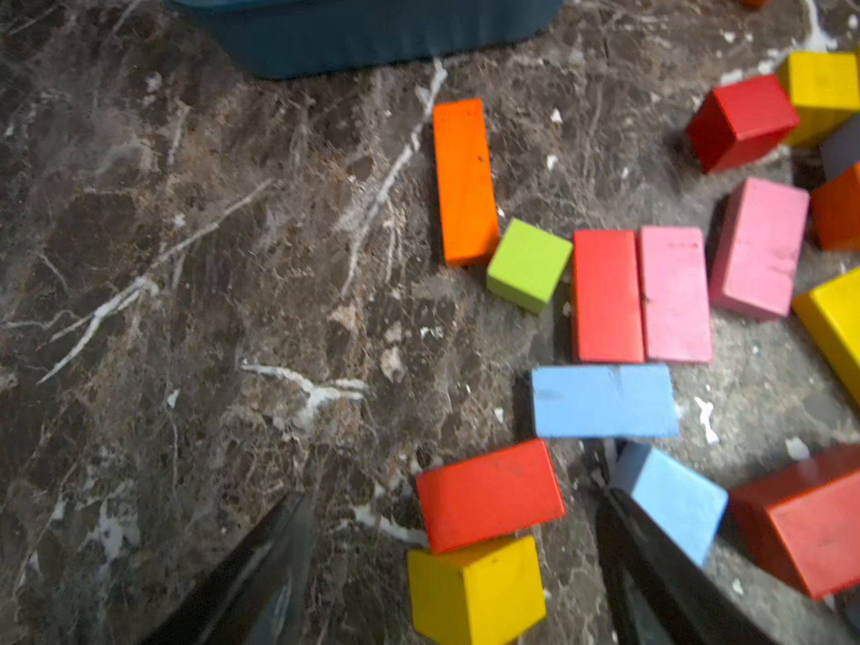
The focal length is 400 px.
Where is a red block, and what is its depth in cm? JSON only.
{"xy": [487, 496], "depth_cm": 17.0}
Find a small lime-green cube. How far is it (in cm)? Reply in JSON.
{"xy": [530, 258], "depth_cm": 18.1}
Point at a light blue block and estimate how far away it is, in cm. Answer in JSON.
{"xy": [589, 401], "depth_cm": 17.5}
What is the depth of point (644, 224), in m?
0.209
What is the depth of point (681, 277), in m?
0.185
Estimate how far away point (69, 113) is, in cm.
28.1
